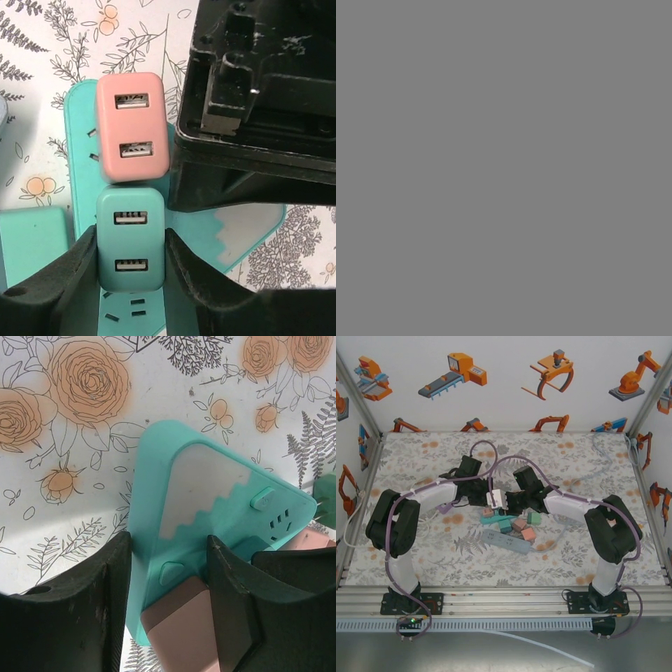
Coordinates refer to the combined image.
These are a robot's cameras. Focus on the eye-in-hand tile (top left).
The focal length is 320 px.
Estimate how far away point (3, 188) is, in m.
0.179
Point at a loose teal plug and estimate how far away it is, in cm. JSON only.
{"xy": [22, 239], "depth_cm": 15.7}
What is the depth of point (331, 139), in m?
0.084
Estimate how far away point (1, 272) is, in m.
0.155
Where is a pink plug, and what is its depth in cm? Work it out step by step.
Position in the image: (131, 128)
Opposite edges: (127, 73), (136, 179)
Size in pixels = sqrt((136 - 127)**2 + (179 - 73)**2) = 106 px
Real size ~ 3.9 cm
Distance = focal length * real size / size in pixels = 320 * 3.9 / 106 = 11.8 cm
